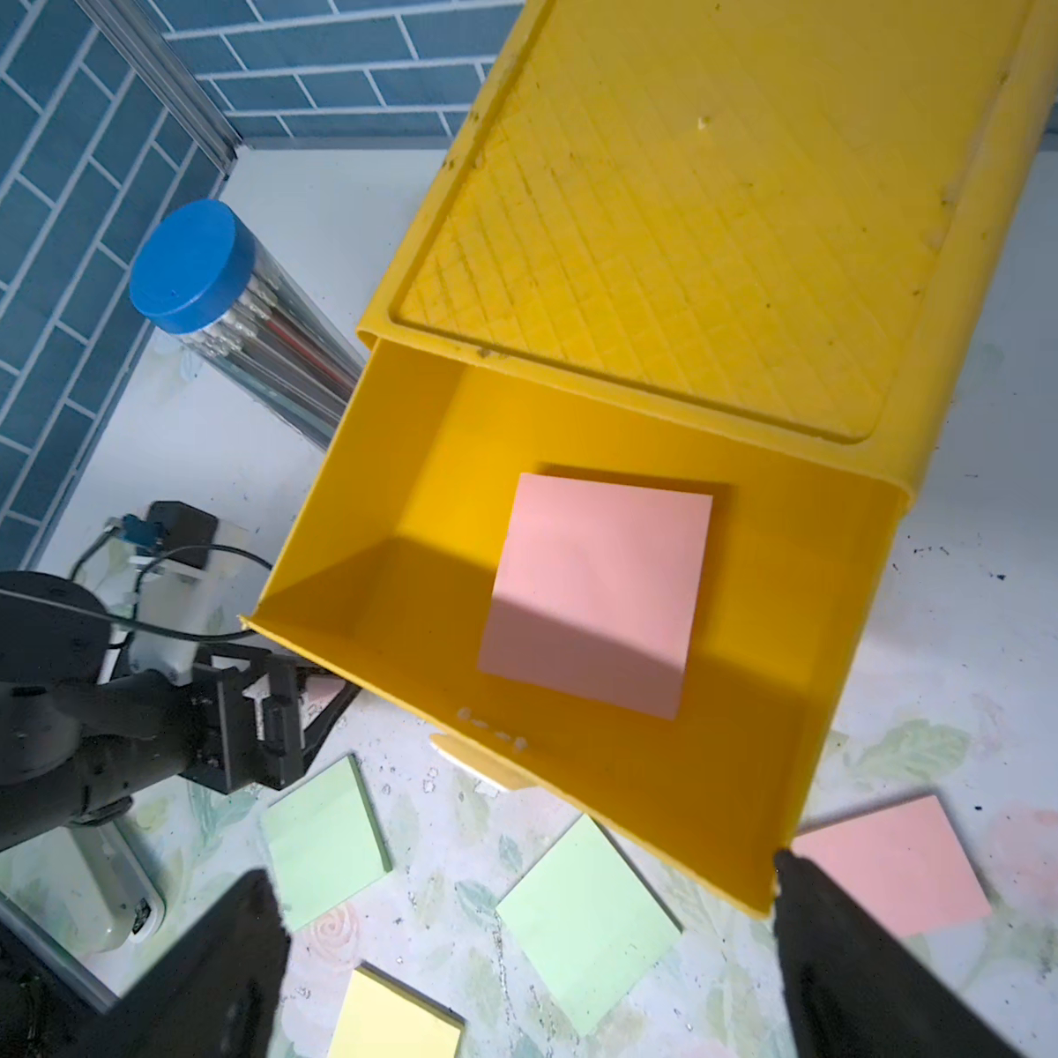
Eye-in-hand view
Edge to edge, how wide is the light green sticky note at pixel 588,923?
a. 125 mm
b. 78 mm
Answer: b. 78 mm
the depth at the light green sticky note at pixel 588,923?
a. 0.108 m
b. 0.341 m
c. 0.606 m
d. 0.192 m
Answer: b. 0.341 m
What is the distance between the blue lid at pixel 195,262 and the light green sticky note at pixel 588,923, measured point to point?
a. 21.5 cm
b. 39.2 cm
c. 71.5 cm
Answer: b. 39.2 cm
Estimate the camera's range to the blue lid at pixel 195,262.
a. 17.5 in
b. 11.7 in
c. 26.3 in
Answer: b. 11.7 in
